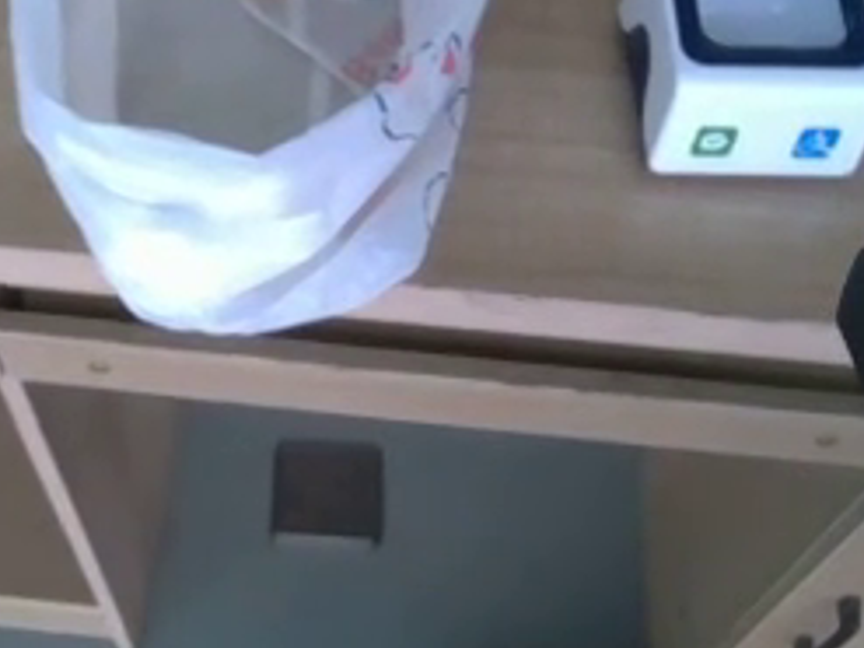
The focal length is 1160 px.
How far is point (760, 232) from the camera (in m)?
0.505
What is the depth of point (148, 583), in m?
1.134
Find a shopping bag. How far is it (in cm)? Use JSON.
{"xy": [232, 47], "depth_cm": 55.6}
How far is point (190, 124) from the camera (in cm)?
52.8
